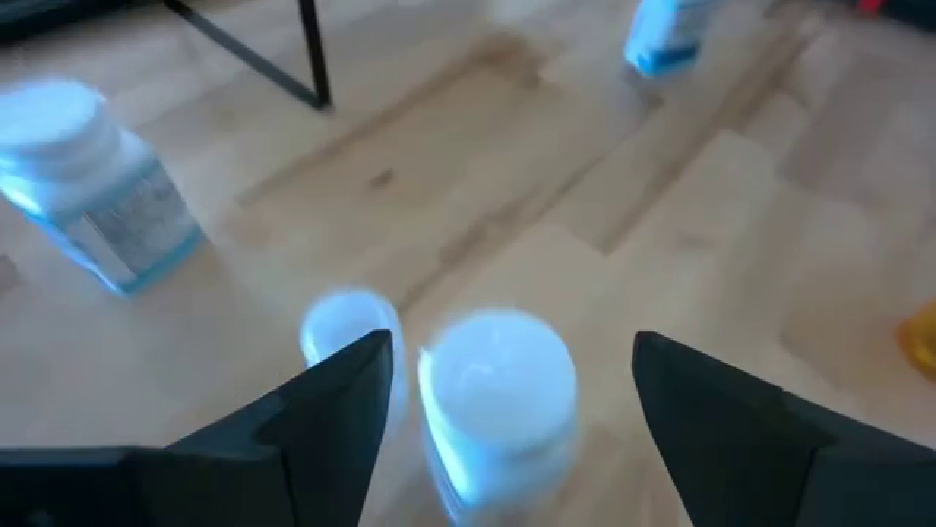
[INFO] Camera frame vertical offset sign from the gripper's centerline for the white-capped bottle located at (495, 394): Down.
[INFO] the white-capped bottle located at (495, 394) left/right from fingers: Left by 0.4 cm.
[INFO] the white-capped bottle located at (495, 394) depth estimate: 12.1 cm.
